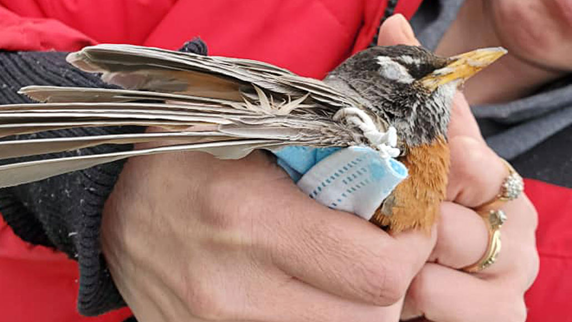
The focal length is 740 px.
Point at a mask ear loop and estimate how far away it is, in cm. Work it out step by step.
Location: (371, 131)
Opposite edges: (340, 109), (400, 153)
Apparent size = √((400 − 340)² + (153 − 109)²) = 74 px
True size ≈ 1.9 cm
Depth = focal length × true size ÷ apparent size = 740 × 1.9 ÷ 74 = 19.0 cm
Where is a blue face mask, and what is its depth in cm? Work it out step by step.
Location: (343, 176)
Opposite edges: (278, 164), (396, 185)
Apparent size = √((396 − 278)² + (185 − 164)²) = 120 px
True size ≈ 3.1 cm
Depth = focal length × true size ÷ apparent size = 740 × 3.1 ÷ 120 = 19.1 cm
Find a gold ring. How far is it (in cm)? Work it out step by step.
Location: (492, 241)
Opposite edges: (478, 271), (500, 210)
Apparent size = √((500 − 478)² + (271 − 210)²) = 65 px
True size ≈ 2.2 cm
Depth = focal length × true size ÷ apparent size = 740 × 2.2 ÷ 65 = 25.0 cm
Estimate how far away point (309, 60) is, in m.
0.30
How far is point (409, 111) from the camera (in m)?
0.22
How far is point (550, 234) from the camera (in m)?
0.28
